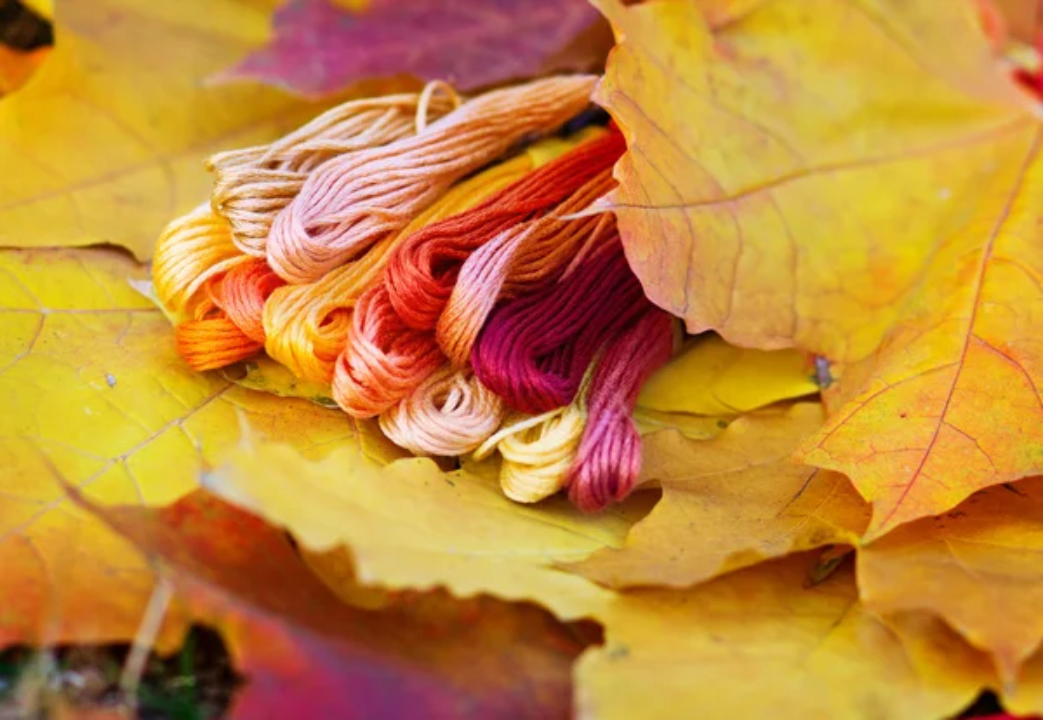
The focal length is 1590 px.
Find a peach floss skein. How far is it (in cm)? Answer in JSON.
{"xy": [411, 176], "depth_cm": 35.3}
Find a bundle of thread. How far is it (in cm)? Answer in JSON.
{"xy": [435, 279], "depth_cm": 33.6}
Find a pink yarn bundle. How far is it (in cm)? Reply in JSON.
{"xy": [616, 411], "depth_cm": 33.5}
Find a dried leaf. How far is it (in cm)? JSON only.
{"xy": [426, 526], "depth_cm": 30.3}
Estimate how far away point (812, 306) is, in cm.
30.6
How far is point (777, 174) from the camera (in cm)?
29.7
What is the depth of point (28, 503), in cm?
31.9
